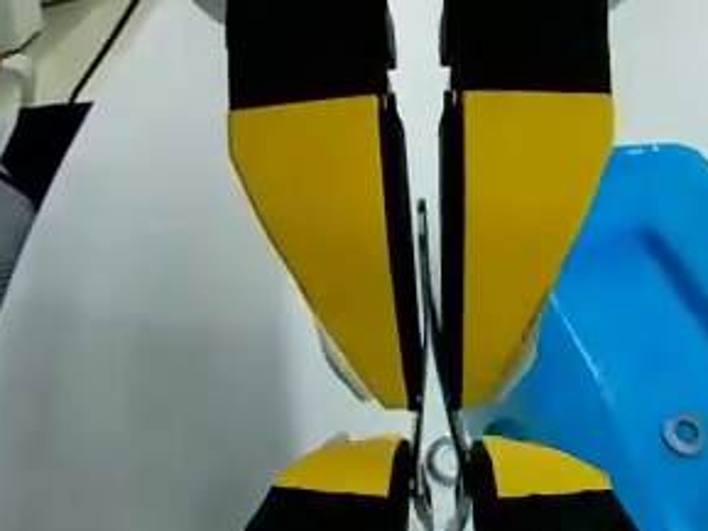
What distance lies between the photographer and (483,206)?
6.7 centimetres

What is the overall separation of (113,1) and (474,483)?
13.252 feet

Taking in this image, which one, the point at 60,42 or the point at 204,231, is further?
the point at 60,42

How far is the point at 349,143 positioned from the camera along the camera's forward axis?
0.067 meters

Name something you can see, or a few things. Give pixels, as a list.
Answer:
- tweezers (425, 319)

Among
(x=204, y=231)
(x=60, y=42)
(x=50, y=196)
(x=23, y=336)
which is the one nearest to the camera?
(x=23, y=336)

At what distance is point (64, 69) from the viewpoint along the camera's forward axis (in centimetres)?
228.6

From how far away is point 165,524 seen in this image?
0.152 m

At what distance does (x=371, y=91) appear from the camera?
0.213 feet

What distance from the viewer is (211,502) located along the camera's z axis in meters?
0.159

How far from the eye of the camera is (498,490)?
83 mm

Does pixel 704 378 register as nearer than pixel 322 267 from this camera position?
No

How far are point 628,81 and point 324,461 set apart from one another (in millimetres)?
422

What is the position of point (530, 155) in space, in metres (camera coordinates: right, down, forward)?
(0.023, -0.014, 0.064)

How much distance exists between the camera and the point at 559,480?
0.083 metres

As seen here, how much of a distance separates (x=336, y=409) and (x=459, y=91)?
0.143 m

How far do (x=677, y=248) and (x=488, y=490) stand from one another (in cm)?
19.8

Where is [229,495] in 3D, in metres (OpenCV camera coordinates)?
(-0.045, 0.078, 0.161)
